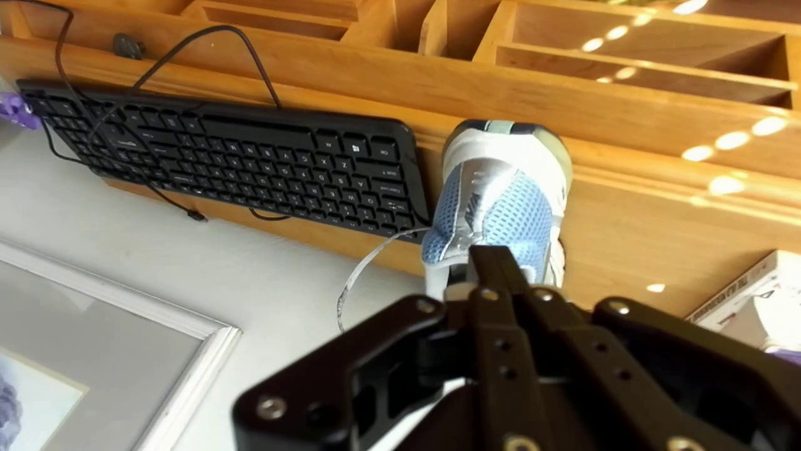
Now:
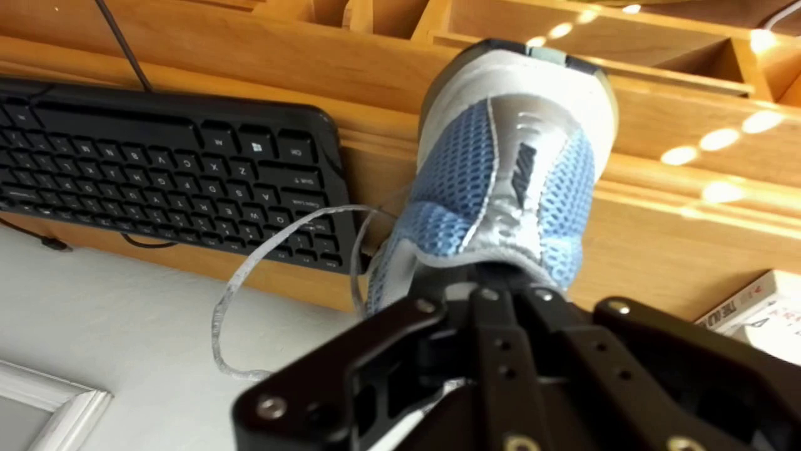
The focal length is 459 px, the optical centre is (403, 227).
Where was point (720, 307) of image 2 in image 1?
[736, 281]
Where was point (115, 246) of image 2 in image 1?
[241, 218]
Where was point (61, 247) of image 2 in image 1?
[200, 218]
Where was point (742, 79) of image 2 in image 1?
[788, 76]
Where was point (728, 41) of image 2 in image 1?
[782, 38]
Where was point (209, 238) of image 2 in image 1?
[316, 214]
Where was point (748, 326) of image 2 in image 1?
[757, 297]
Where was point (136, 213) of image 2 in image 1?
[263, 194]
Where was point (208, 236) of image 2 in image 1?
[315, 212]
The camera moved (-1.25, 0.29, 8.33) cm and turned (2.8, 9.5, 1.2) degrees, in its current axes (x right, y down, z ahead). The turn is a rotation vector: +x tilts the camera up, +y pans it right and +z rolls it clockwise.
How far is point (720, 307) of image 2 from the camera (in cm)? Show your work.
Same point in image 1: (736, 281)
Lens distortion: small
With the camera's turn undone = (736, 281) rotated by (-2.8, -9.5, -1.2) degrees = (634, 292)
Shift in x = 634 − 720 = -86 px
Pixels from centre = 634 − 403 = 231 px
Depth = (focal length × move right − pixels from centre × move ahead) ÷ shift = (459 × (-1.25) − 231 × 8.33) ÷ (-86) = (-573.75 − 1924.23) ÷ (-86) = -2497.98 ÷ (-86) = 29.0 cm
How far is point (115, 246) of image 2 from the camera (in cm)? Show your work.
Same point in image 1: (241, 218)
Lens distortion: small
With the camera's turn undone = (241, 218) rotated by (-2.8, -9.5, -1.2) degrees = (149, 245)
Shift in x = 149 − 115 = 34 px
Pixels from centre = 149 − 403 = -254 px
Depth = (focal length × move right − pixels from centre × move ahead) ÷ shift = (459 × (-1.25) − (-254) × 8.33) ÷ 34 = (-573.75 − (-2115.82)) ÷ 34 = 1542.07 ÷ 34 = 45.4 cm
